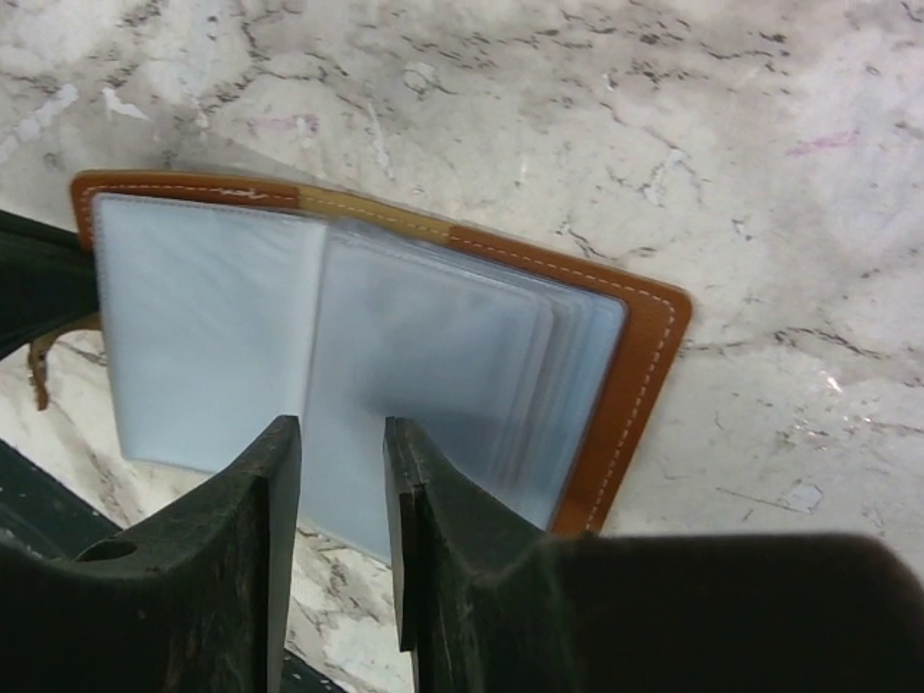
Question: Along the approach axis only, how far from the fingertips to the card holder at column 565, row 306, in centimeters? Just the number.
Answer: 1.5

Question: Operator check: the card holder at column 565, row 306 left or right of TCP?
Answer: right

